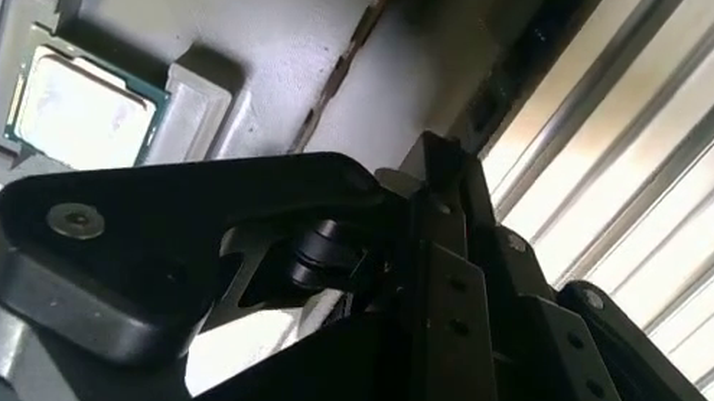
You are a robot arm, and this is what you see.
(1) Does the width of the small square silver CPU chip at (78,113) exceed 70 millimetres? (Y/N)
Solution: N
